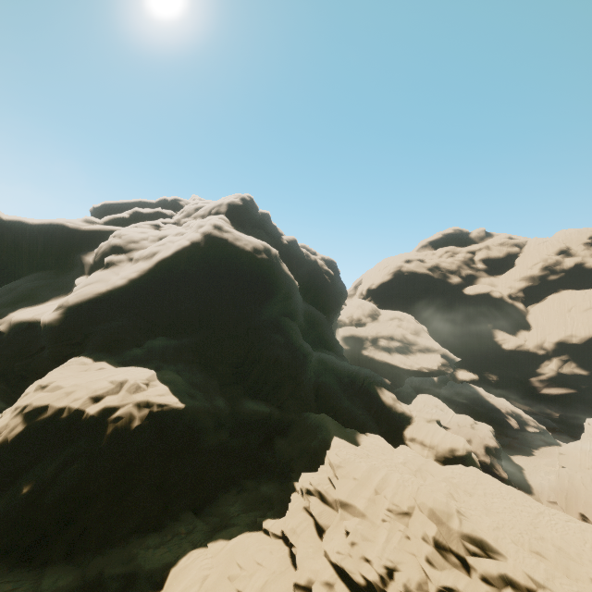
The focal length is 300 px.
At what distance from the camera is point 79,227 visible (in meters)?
35.0

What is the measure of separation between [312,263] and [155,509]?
46.5m

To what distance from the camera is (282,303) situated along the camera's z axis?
36.5m

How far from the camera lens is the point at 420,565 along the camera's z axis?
37.9 ft

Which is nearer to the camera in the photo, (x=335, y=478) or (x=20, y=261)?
(x=335, y=478)

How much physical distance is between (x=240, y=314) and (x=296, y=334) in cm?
701

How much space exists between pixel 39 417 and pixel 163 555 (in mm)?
9201

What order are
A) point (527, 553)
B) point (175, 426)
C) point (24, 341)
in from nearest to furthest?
point (527, 553), point (175, 426), point (24, 341)

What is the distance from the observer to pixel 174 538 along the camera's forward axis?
14.3 meters

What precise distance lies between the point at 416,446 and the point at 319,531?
23.5 metres

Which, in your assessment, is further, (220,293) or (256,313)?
(256,313)

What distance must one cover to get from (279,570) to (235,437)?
9.78 meters

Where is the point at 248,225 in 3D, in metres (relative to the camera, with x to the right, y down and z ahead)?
(-7.40, -11.00, 46.00)

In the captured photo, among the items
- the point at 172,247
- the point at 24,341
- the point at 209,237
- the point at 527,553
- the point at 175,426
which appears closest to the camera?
the point at 527,553

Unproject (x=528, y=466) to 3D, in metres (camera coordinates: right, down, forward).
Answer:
(39.69, 29.12, 50.50)

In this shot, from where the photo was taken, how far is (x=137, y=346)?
23.8 m

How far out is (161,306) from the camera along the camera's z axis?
27.6 meters

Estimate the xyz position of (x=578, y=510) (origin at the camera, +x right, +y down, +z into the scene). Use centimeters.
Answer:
(3422, 2593, 3584)

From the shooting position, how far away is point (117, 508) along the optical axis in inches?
562

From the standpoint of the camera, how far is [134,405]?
16.3 meters

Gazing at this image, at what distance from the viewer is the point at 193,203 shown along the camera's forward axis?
48.6m

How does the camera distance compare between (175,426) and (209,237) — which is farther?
(209,237)

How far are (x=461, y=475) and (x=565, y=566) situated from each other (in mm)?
10645
